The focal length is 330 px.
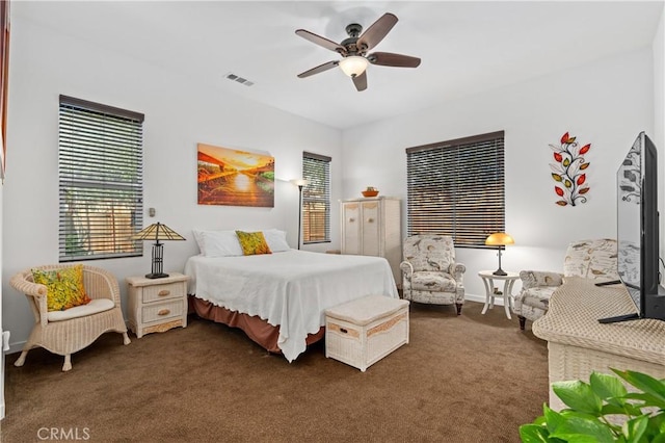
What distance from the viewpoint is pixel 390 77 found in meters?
3.98

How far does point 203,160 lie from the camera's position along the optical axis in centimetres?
417

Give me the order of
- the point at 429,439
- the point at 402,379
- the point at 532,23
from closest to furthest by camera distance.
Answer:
the point at 429,439
the point at 402,379
the point at 532,23

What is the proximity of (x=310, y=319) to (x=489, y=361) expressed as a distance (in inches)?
58.0

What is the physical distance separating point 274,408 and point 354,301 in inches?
47.7

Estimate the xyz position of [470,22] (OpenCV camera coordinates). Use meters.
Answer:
(1.22, -1.77, 2.90)

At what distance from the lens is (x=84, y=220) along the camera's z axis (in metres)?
3.25

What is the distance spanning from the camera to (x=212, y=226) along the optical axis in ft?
14.0

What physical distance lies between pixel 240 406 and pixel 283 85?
3673 millimetres

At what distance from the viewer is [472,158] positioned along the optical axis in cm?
460

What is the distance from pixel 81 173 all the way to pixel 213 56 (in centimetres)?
179

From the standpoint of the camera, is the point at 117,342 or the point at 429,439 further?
the point at 117,342

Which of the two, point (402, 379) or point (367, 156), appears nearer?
point (402, 379)

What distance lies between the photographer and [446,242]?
175 inches

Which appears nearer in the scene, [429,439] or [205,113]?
[429,439]

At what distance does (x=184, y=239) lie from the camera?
3682 mm

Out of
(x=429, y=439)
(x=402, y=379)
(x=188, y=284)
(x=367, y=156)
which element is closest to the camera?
(x=429, y=439)

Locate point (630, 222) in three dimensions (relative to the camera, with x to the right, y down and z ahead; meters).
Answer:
(1.39, 0.00, 1.52)

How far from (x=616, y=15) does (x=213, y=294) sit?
14.6ft

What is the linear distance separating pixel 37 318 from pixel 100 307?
0.38 m

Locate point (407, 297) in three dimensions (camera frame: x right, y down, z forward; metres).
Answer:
(0.95, 0.96, 4.10)

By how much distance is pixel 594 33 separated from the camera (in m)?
3.11

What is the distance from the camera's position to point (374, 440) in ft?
5.49
